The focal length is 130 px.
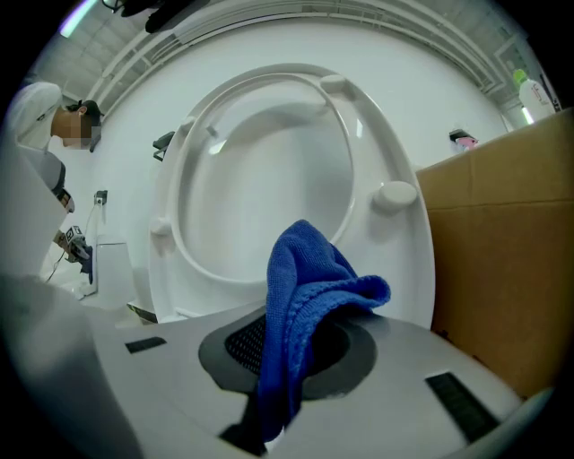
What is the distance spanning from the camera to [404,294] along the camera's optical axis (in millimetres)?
125

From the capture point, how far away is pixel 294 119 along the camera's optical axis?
0.21 meters

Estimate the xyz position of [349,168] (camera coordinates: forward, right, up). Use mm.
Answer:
(183, 90, 95)

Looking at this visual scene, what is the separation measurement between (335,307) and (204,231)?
23.8cm

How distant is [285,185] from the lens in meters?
0.20

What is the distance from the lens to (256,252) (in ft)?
0.65

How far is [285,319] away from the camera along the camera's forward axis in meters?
0.07

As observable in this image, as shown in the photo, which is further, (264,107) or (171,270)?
(264,107)

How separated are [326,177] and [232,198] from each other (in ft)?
0.51

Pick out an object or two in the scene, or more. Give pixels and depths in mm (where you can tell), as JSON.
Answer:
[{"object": "blue knitted cloth", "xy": [300, 278], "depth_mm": 93}, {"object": "white plastic toilet seat", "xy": [372, 162]}]

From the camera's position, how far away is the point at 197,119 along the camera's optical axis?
0.563 ft

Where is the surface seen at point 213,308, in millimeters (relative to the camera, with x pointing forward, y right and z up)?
(169, -113, -114)

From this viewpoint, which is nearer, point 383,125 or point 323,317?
point 323,317

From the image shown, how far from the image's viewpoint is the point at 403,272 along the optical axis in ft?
0.43

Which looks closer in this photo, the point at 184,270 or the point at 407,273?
the point at 407,273

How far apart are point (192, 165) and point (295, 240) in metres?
0.30

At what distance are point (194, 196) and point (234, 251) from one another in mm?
148

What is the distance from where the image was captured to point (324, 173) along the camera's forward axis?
0.19m
